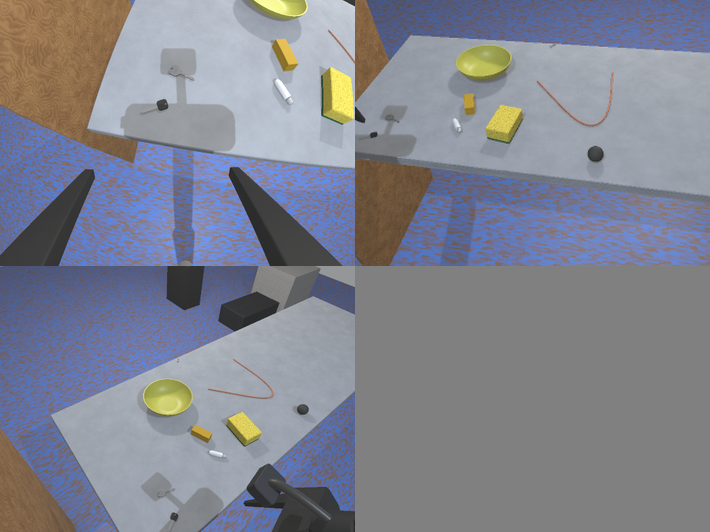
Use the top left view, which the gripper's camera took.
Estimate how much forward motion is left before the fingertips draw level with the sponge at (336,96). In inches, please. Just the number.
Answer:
5.6
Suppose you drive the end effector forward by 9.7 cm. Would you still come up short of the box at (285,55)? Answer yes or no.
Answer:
yes
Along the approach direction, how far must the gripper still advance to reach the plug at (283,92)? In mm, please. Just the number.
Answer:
188
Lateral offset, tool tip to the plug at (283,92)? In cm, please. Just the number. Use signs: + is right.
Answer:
+22.9
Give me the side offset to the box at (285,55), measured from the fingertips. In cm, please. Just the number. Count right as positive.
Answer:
+24.8
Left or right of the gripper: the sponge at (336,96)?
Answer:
right
